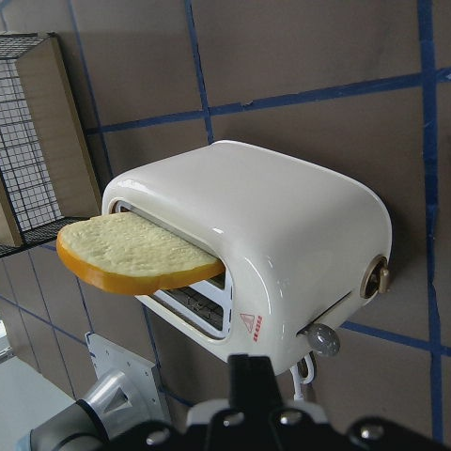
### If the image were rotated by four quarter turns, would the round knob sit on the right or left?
right

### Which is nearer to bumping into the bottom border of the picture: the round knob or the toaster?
the round knob

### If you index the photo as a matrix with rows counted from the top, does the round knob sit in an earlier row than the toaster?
no

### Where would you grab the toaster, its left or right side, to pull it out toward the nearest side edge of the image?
right

